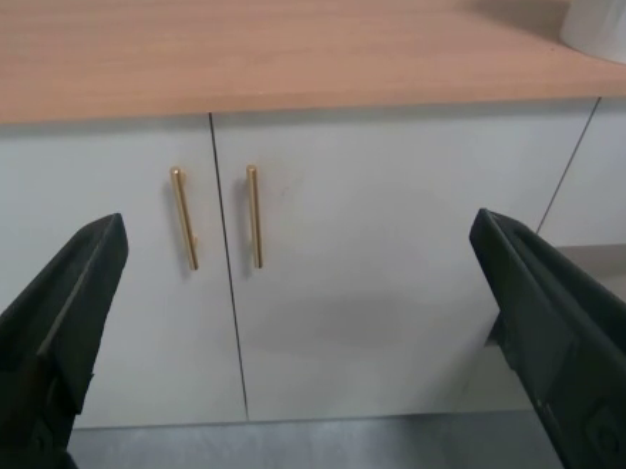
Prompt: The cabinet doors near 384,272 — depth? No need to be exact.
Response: 64 cm

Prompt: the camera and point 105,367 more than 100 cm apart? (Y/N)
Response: N

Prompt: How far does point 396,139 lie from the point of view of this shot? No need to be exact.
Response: 50 cm

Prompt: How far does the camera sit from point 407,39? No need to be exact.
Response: 58 cm

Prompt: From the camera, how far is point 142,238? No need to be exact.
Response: 53 cm

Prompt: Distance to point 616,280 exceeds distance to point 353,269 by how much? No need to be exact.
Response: 24 cm

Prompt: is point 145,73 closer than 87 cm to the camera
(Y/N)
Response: Y

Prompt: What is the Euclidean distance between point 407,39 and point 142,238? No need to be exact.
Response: 40 cm

